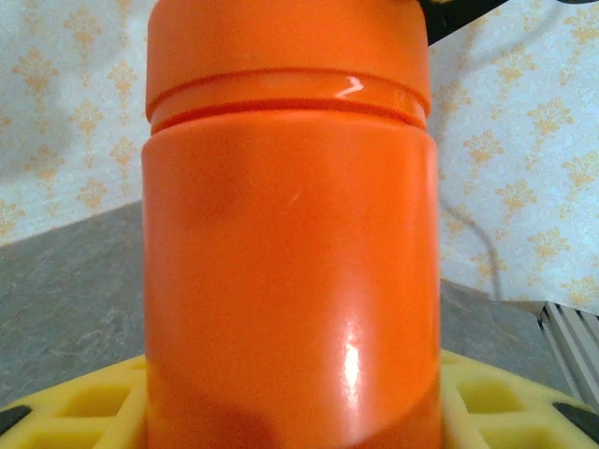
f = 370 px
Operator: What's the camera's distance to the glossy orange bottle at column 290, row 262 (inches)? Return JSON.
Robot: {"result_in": 1.9}
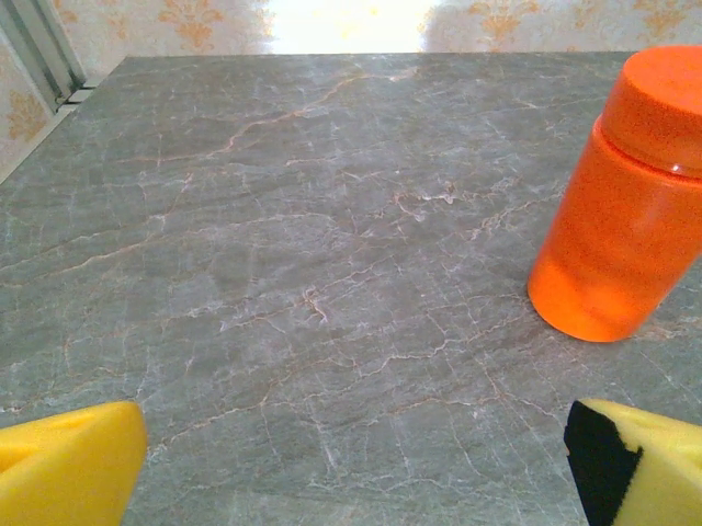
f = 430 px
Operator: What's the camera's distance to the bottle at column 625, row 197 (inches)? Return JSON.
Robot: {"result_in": 5.6}
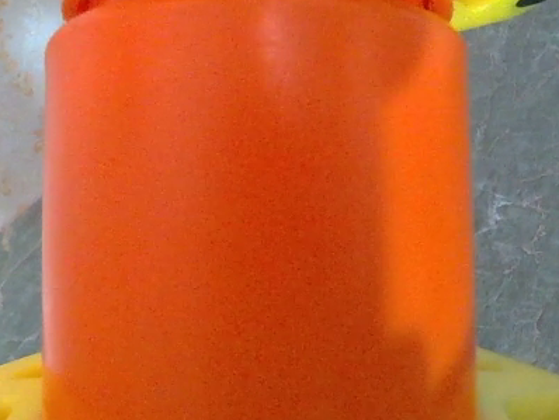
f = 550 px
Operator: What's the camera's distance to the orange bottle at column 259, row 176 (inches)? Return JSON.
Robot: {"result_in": 2.0}
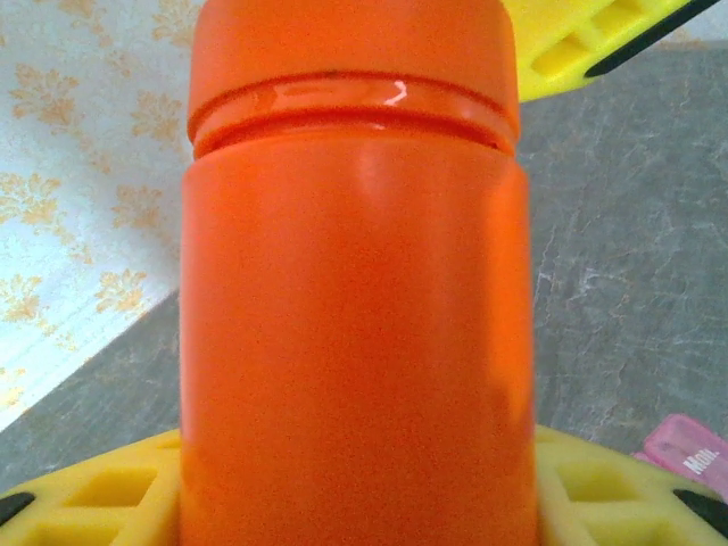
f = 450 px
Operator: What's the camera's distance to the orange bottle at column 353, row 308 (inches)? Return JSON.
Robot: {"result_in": 2.0}
